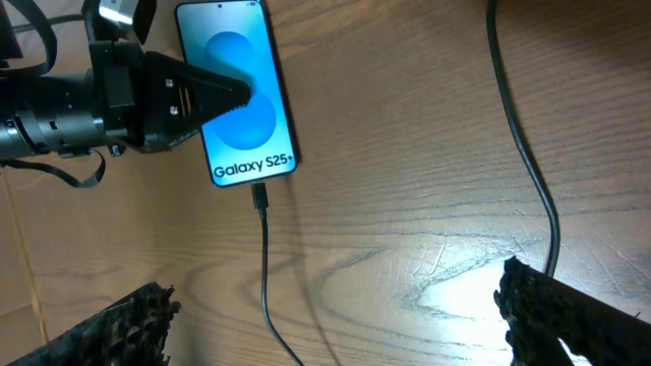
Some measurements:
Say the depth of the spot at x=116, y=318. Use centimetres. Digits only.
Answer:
7.4
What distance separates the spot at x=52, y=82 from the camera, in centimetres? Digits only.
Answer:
22.4
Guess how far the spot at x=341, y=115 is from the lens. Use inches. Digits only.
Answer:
10.7
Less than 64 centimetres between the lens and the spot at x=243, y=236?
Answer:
Yes
